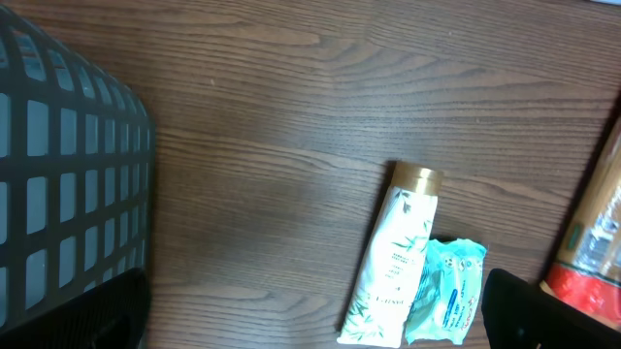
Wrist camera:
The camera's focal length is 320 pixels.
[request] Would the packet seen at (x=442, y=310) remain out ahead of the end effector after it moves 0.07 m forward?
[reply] yes
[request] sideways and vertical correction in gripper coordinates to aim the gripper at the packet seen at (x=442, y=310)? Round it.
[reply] right: 14 cm / down: 20 cm
